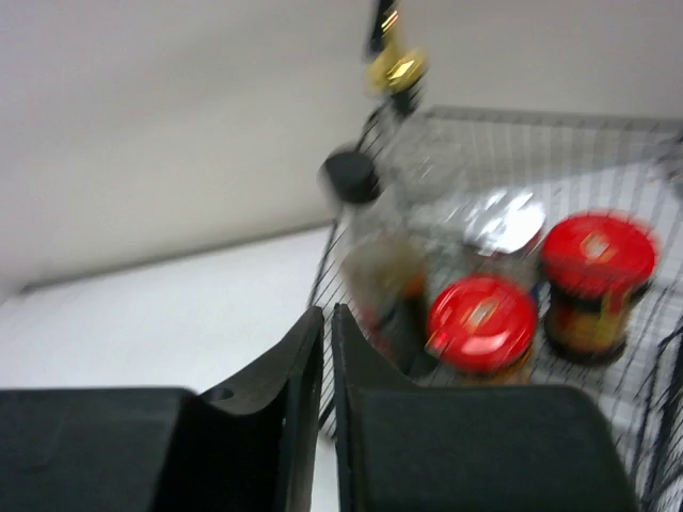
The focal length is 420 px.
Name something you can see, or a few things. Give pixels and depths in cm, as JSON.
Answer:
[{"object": "silver-capped shaker", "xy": [502, 221], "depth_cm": 29.3}, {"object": "reddish label", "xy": [369, 319], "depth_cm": 29.2}]

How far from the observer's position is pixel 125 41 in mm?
464

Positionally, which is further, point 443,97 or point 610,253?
point 443,97

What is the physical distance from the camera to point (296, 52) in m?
0.470

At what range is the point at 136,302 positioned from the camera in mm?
663

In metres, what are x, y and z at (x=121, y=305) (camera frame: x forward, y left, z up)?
(0.671, 0.356, -0.075)

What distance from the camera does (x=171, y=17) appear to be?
444 millimetres

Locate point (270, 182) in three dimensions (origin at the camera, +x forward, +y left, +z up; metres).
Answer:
(0.606, 0.105, 0.109)

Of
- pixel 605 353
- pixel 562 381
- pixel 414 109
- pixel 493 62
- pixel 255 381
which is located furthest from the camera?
pixel 493 62

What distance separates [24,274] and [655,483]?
0.969m

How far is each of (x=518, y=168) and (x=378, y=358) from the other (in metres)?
0.554

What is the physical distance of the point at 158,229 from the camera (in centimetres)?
68.5

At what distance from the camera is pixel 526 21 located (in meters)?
0.440

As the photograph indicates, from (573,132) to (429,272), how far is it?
0.385m

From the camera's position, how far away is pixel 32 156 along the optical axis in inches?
22.95

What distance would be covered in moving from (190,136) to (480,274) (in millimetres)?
430

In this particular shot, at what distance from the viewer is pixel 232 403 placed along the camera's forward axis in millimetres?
64

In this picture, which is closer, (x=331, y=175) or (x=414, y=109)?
(x=331, y=175)
